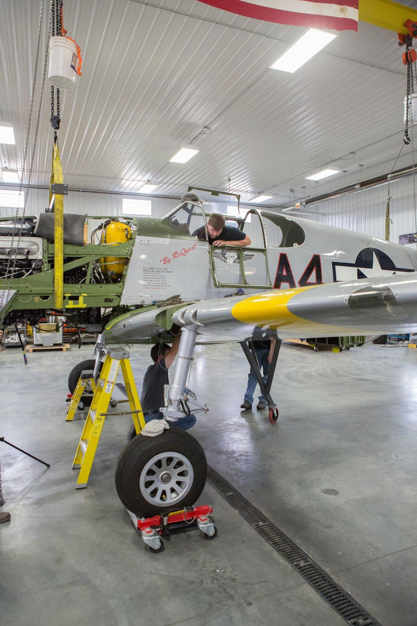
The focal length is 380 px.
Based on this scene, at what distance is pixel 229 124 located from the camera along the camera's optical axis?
969 centimetres

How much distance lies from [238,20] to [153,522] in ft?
22.5

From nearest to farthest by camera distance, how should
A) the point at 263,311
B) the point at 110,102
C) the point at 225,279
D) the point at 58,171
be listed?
the point at 263,311 < the point at 58,171 < the point at 225,279 < the point at 110,102

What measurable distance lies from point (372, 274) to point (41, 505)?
4.86 metres

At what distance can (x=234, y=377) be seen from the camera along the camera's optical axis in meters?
7.44

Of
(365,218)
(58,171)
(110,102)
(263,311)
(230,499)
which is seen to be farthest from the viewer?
(365,218)

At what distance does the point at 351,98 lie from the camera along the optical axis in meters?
8.47

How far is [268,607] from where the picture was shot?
1.85m

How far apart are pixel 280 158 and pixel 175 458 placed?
11495 millimetres

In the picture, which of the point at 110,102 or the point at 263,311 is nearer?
the point at 263,311

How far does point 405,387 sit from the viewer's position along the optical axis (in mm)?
6547

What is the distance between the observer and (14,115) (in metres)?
8.94

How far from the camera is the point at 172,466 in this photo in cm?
255

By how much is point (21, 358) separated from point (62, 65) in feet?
25.8

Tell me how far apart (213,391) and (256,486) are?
3198 mm

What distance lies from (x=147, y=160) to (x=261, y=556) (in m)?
11.9

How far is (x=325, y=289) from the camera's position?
1.89 metres

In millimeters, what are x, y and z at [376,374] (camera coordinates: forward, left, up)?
(7680, -3374, -1233)

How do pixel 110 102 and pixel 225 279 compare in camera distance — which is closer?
pixel 225 279

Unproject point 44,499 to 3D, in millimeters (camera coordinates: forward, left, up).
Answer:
(2861, 1225, -1390)

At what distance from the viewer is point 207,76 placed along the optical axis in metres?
7.45

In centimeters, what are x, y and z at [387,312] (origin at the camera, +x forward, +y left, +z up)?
(168, -79, 0)

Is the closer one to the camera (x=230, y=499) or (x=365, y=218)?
(x=230, y=499)
